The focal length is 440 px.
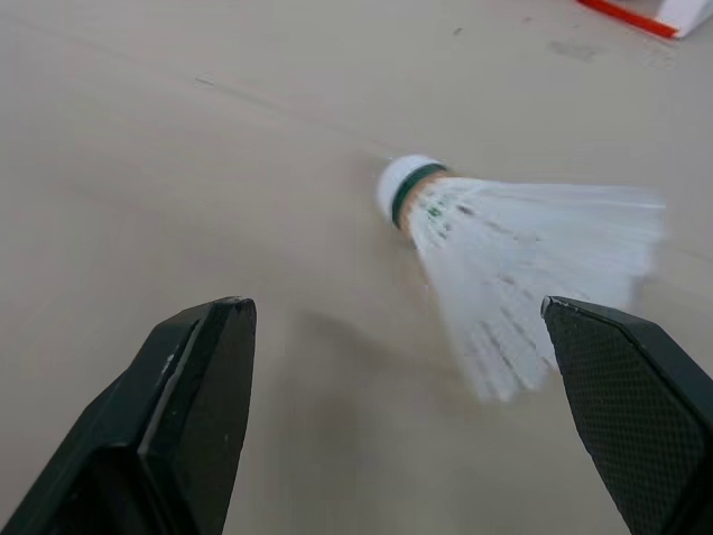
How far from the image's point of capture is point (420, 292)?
140 mm

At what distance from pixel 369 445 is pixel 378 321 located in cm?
3.8

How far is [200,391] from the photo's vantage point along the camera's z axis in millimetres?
63

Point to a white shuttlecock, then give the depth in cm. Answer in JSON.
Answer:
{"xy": [508, 261], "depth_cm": 14.1}

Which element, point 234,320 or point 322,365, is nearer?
point 234,320

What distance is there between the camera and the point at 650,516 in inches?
2.56

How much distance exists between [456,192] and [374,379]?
0.228ft

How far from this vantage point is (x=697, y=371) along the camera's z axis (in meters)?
0.064

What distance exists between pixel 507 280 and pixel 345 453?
0.073m

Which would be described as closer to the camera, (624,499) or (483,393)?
(624,499)

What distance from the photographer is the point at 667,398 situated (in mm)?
62

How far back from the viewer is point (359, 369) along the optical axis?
0.118m

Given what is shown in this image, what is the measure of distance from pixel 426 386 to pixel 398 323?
0.069 feet

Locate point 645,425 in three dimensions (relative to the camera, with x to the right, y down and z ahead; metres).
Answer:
(0.044, 0.024, 0.066)

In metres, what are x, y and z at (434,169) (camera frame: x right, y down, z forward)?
(0.027, -0.033, 0.151)

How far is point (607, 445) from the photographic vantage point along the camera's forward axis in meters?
0.077

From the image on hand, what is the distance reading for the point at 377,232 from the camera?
0.156 meters

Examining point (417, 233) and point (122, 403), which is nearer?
point (122, 403)
